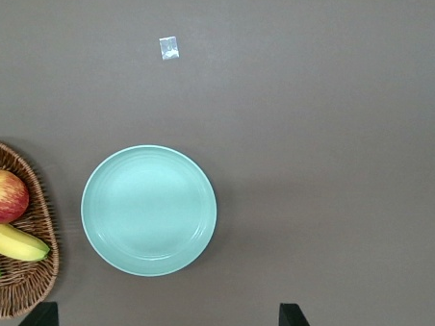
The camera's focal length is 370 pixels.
Query: Find the distance between the brown wicker basket at <27, 268> and the mint-green plate at <148, 212>. I need it in millimetres. Just the number.
Result: 210
Query: distance from camera to the mint-green plate at <148, 212>? I need it in millimetres. Just the number.
Result: 561
Query: Estimate, in the real 3D scene, the distance from point <298, 59> to point <313, 101>. I need it in millimetres. Just the number.
Result: 64
Query: If I'm looking through this camera, how far away is the brown wicker basket at <27, 268>? I need it in millimetres. Just the number.
Result: 556
Query: How far apart, point to point, are point <37, 148> and point <385, 293>? I need it in millimetres. Just the number.
Result: 590
